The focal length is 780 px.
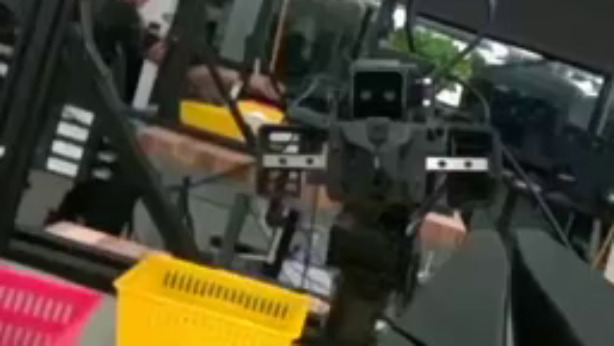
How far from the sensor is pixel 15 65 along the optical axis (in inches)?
30.36

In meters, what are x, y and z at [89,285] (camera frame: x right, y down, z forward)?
(-0.203, 0.107, 0.794)

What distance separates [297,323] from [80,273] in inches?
9.26

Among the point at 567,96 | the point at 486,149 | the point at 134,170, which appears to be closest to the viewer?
the point at 486,149

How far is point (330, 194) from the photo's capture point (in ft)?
1.931

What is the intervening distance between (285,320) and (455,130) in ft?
0.842

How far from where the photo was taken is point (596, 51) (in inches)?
139.43

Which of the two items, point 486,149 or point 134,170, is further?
point 134,170

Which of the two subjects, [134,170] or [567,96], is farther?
[567,96]

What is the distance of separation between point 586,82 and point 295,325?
3.169 metres

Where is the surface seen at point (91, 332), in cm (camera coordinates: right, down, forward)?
(-17.4, 13.2, 68.8)

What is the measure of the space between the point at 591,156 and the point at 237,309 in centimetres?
310.1

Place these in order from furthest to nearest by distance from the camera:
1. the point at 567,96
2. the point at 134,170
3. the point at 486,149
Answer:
the point at 567,96
the point at 134,170
the point at 486,149

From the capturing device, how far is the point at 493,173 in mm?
578

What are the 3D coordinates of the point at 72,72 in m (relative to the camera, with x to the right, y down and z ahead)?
(-0.215, -0.096, 0.775)

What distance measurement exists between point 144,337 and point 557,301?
60.9 centimetres

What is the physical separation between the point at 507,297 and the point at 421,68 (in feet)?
1.803

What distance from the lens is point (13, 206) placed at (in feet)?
2.591

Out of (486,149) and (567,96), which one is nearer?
(486,149)

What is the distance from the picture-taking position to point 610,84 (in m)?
3.515

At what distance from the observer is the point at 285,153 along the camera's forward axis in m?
0.598

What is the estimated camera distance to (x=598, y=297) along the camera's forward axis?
0.079 metres

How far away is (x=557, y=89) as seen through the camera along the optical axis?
11.569ft
